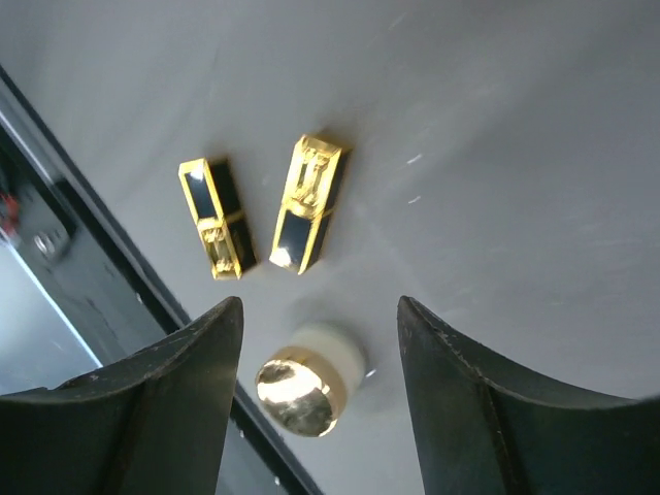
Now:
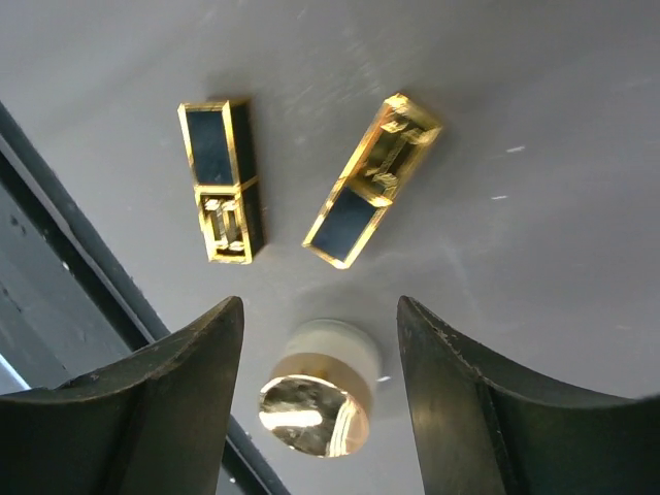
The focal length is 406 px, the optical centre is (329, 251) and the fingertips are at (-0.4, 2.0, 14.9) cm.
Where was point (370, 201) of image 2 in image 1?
[305, 218]
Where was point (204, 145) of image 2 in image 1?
[199, 193]
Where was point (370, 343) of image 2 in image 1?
[349, 339]
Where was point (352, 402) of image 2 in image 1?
[324, 387]
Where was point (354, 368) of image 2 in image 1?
[327, 358]
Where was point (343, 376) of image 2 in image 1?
[318, 364]
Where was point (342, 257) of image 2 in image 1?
[298, 265]
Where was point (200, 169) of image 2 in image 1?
[199, 212]
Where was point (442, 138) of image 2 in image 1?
[358, 161]
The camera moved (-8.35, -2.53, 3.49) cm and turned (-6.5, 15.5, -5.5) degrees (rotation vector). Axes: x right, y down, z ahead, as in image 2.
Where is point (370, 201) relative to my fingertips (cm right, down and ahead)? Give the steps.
Same point in image 1: (305, 218)
Lens distortion: small
Without the rotation = (305, 218) rotated by (6.5, -15.5, 5.5) degrees = (195, 160)
Parallax in x = 195 - 370 = -175 px
Pixels from centre = 195 - 329 = -134 px
Depth = (focal length * move right - pixels from centre * move ahead) / parallax = (406 * (-8.35) - (-134) * 3.49) / (-175) = (-3390.1 - (-467.66)) / (-175) = -2922.44 / (-175) = 16.7 cm
Right of the camera = (x - centre x) * depth / focal length = (370 - 329) * 16.7 / 406 = 1.7 cm
Down from the camera = (y - centre y) * depth / focal length = (201 - 251) * 16.7 / 406 = -2.1 cm
Offset = (right, down, depth) - fingertips = (1.7, -2.1, 16.7) - (-0.4, 2.0, 14.9) = (2.1, -4.1, 1.8) cm
Between the fingers? no
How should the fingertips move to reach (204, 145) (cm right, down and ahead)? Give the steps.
Same point in image 1: (199, 193)
Lens distortion: small
Without the rotation = (199, 193) rotated by (6.5, -15.5, 5.5) degrees = (67, 113)
Parallax in x = 67 - 204 = -137 px
Pixels from centre = 67 - 329 = -262 px
Depth = (focal length * move right - pixels from centre * move ahead) / parallax = (406 * (-8.35) - (-262) * 3.49) / (-137) = (-3390.1 - (-914.38)) / (-137) = -2475.72 / (-137) = 18.1 cm
Right of the camera = (x - centre x) * depth / focal length = (204 - 329) * 18.1 / 406 = -5.6 cm
Down from the camera = (y - centre y) * depth / focal length = (145 - 251) * 18.1 / 406 = -4.7 cm
Offset = (right, down, depth) - fingertips = (-5.6, -4.7, 18.1) - (-0.4, 2.0, 14.9) = (-5.2, -6.7, 3.2) cm
Between the fingers? no
